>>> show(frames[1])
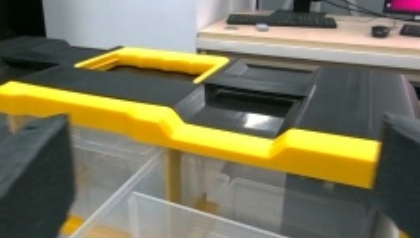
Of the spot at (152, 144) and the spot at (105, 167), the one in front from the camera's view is the spot at (152, 144).
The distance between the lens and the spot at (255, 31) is 1454mm.
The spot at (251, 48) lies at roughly 1356mm from the camera.
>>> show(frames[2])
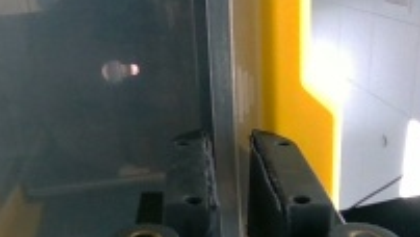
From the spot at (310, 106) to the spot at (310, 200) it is 31mm.
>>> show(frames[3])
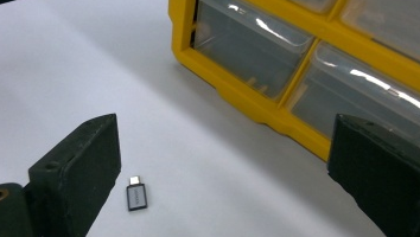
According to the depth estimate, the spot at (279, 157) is 247mm from the camera.
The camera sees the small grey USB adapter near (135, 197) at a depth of 197mm.
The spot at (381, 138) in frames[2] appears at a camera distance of 2795mm.
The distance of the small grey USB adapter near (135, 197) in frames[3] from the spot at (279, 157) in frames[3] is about 134mm.
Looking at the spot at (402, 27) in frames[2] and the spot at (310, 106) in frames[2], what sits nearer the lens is the spot at (310, 106) in frames[2].
